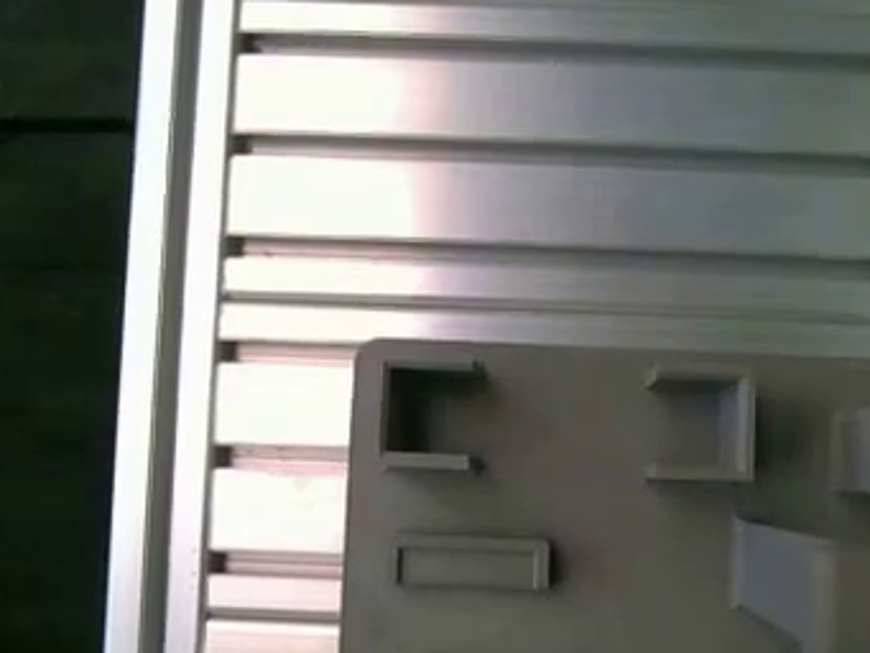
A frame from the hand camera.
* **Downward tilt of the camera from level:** 80 degrees
